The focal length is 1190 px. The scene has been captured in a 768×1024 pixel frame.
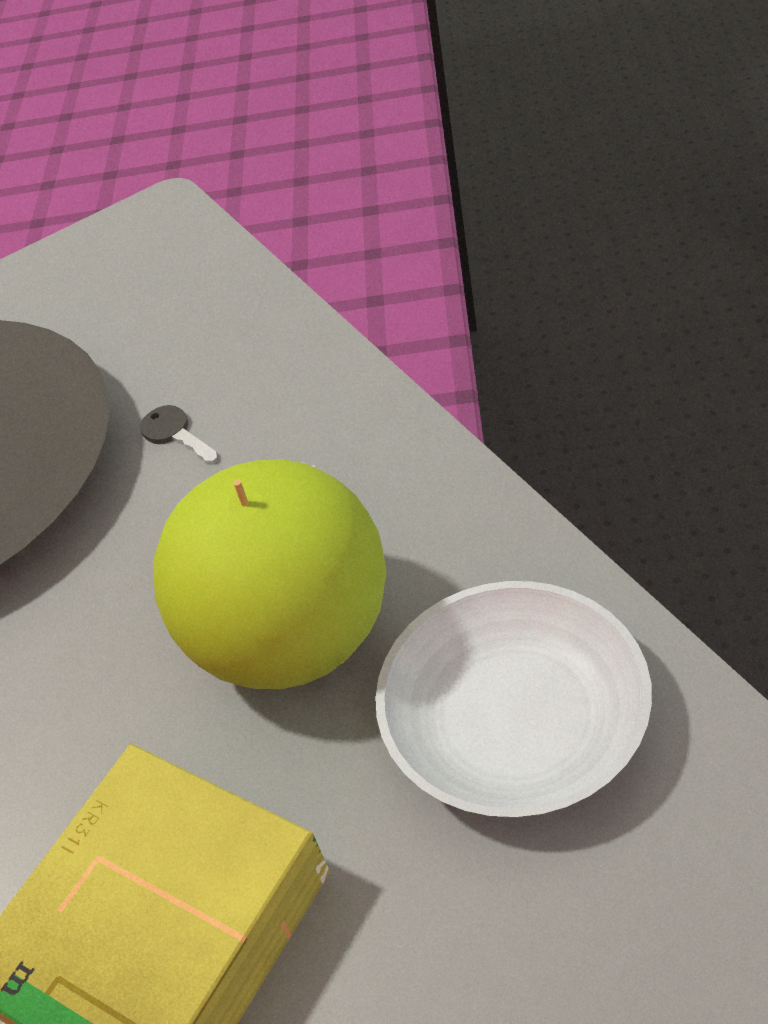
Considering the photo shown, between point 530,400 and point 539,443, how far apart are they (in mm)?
94

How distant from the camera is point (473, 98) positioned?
2.435m

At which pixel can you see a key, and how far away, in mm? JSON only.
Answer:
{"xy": [174, 430], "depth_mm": 521}

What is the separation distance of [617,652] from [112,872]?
0.577 feet

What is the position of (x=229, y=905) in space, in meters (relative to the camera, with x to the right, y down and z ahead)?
(-0.045, 0.114, 0.345)

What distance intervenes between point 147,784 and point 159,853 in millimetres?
25

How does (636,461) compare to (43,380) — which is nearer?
(43,380)

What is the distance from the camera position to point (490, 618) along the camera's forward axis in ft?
1.381

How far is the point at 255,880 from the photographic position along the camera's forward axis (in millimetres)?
349

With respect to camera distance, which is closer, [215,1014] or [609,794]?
[215,1014]

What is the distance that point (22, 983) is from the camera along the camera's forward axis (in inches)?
13.37

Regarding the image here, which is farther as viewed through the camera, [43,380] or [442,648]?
[43,380]

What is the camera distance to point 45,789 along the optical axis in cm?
41.5

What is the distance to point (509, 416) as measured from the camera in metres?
1.821

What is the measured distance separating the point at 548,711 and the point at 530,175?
1966 mm

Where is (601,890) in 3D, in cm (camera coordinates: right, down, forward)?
(6.6, 11.4, 36.1)

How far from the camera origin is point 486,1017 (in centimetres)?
34.2

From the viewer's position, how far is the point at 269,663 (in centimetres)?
38.6
